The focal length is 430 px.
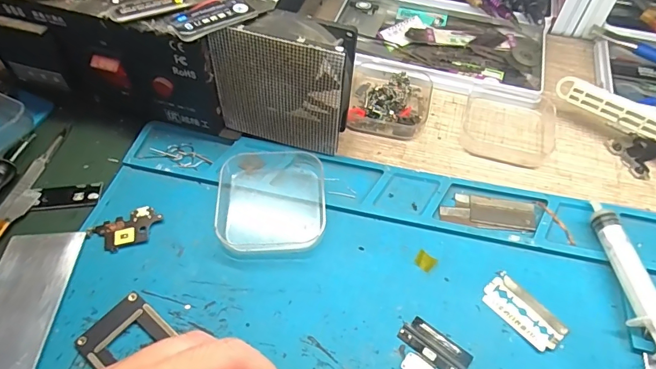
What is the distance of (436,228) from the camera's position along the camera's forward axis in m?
0.256

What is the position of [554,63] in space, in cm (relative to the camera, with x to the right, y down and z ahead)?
(18.9, -10.1, 35.8)

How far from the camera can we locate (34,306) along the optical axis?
0.219 meters

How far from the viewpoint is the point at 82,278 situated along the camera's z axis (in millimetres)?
234

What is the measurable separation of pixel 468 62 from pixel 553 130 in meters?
0.086

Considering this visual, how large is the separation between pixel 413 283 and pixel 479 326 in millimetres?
40

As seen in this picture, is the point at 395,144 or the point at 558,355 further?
the point at 395,144

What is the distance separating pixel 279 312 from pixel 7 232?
0.541 feet

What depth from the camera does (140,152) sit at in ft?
0.928

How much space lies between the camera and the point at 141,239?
0.248m

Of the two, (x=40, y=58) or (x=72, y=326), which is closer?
(x=72, y=326)

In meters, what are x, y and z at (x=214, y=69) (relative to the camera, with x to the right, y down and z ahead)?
(-0.066, -0.067, 0.250)

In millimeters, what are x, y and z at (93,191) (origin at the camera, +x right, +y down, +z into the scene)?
(-146, 4, 267)

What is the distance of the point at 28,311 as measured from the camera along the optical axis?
0.715 ft

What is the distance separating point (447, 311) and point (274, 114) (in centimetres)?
15.4

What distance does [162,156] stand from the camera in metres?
0.284

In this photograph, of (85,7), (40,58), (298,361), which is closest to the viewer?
(298,361)

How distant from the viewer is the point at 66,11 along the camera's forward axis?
238 millimetres

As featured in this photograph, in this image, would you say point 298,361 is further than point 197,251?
No

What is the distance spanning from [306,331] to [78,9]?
212 mm

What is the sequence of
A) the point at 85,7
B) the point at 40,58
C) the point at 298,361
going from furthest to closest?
1. the point at 40,58
2. the point at 85,7
3. the point at 298,361

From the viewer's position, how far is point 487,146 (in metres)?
0.303

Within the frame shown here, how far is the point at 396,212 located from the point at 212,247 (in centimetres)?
11.0
